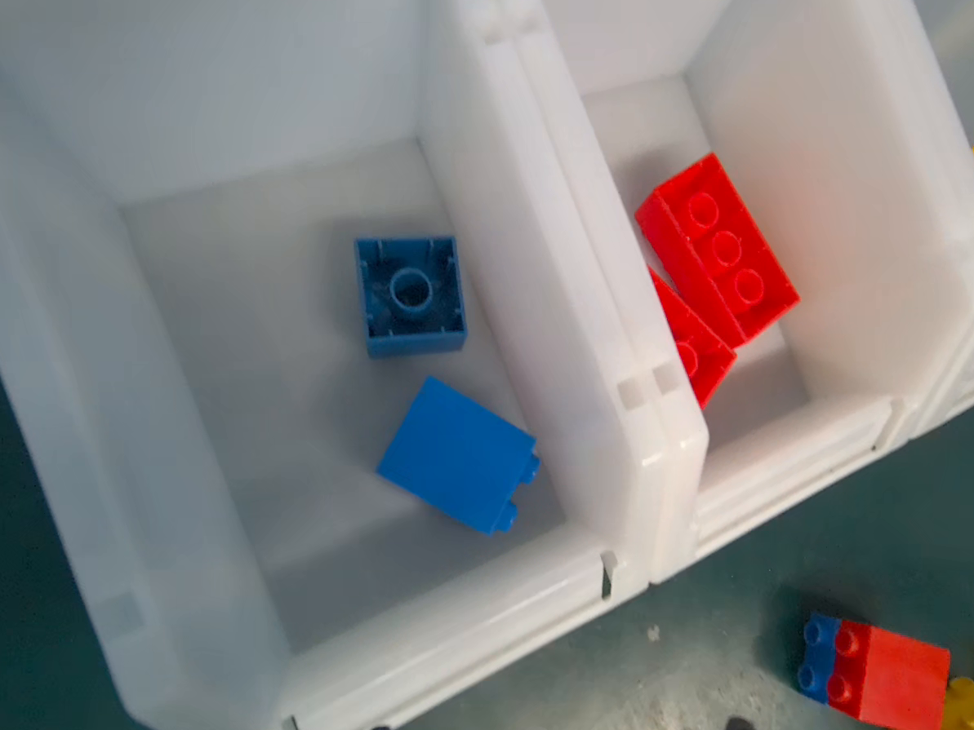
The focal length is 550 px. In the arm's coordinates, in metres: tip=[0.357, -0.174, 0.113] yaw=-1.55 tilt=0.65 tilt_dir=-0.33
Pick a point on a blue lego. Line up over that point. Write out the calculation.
Blue lego: pixel (462, 457)
Going straight down, the gripper lands at: (496, 636)
Offset right in the picture ≈ -0.010 m
Offset up in the picture ≈ 0.047 m
Picture right, in the arm's axes = (cos(yaw), sin(yaw)) = (cos(-1.55), sin(-1.55)) = (0.021, -1.000)
Picture up, in the arm's axes = (-sin(yaw), cos(yaw)) = (1.000, 0.021)
Move = offset right × picture right + offset up × picture up = -0.010 × (0.021, -1.000) + 0.047 × (1.000, 0.021) = (0.047, 0.011) m
Goal = tip + move = (0.357, -0.174) + (0.047, 0.011) = (0.404, -0.163) m
Length of the move = √(0.047² + 0.011²) = 0.048 m
Already lined up (within 0.02 m)? 0.048 ≥ 0.02, so no
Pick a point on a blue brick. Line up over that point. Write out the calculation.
Blue brick: pixel (821, 627)
Going straight down, the gripper lands at: (496, 636)
Offset right in the picture ≈ 0.137 m
Offset up in the picture ≈ -0.013 m
Picture right, in the arm's axes = (cos(yaw), sin(yaw)) = (cos(-1.55), sin(-1.55)) = (0.021, -1.000)
Picture up, in the arm's axes = (-sin(yaw), cos(yaw)) = (1.000, 0.021)
Move = offset right × picture right + offset up × picture up = 0.137 × (0.021, -1.000) + (-0.013) × (1.000, 0.021) = (-0.010, -0.137) m
Goal = tip + move = (0.357, -0.174) + (-0.010, -0.137) = (0.347, -0.311) m
Length of the move = √((-0.010)² + (-0.137)²) = 0.137 m
Already lined up (within 0.02 m)? 0.137 ≥ 0.02, so no
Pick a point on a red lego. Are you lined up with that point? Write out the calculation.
Red lego: pixel (728, 276)
Going straight down, the gripper lands at: (496, 636)
Offset right in the picture ≈ 0.092 m
Offset up in the picture ≈ 0.114 m
Picture right, in the arm's axes = (cos(yaw), sin(yaw)) = (cos(-1.55), sin(-1.55)) = (0.021, -1.000)
Picture up, in the arm's axes = (-sin(yaw), cos(yaw)) = (1.000, 0.021)
Move = offset right × picture right + offset up × picture up = 0.092 × (0.021, -1.000) + 0.114 × (1.000, 0.021) = (0.116, -0.090) m
Goal = tip + move = (0.357, -0.174) + (0.116, -0.090) = (0.473, -0.264) m
Length of the move = √(0.116² + (-0.090)²) = 0.147 m
Lined up (within 0.02 m)? 0.147 ≥ 0.02, so no
